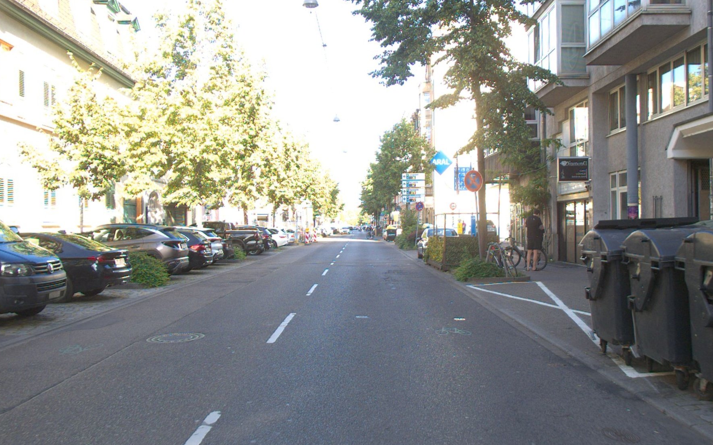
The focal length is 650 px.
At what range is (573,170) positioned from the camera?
20895 millimetres

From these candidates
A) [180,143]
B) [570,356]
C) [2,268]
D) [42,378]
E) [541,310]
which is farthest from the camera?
[180,143]

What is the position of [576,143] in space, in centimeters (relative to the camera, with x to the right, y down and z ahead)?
(782, -268, 2290)

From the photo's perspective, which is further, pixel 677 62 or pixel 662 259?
pixel 677 62

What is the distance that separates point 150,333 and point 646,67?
14.4m

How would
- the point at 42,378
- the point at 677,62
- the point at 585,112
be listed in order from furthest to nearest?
the point at 585,112 > the point at 677,62 > the point at 42,378

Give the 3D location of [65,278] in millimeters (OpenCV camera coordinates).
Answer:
(-5151, 945, 11635)

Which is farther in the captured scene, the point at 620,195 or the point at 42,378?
the point at 620,195

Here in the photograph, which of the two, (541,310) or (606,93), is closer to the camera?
(541,310)

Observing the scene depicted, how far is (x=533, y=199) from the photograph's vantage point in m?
25.2

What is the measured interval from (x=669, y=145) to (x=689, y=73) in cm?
390

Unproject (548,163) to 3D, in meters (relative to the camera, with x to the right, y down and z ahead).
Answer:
(7.59, -2.24, 25.43)

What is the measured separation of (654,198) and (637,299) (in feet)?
40.4

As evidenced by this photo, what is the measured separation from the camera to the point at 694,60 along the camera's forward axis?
628 inches

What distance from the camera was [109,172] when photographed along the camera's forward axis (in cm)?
1722

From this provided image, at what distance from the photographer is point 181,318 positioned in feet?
37.0

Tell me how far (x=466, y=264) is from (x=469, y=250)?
2.66 feet

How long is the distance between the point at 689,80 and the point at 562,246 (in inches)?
395

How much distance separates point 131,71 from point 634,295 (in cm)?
3212

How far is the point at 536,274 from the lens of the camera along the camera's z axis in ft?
62.1

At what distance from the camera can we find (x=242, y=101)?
95.4ft

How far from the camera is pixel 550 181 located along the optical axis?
2537 cm

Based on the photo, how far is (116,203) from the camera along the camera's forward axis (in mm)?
32886
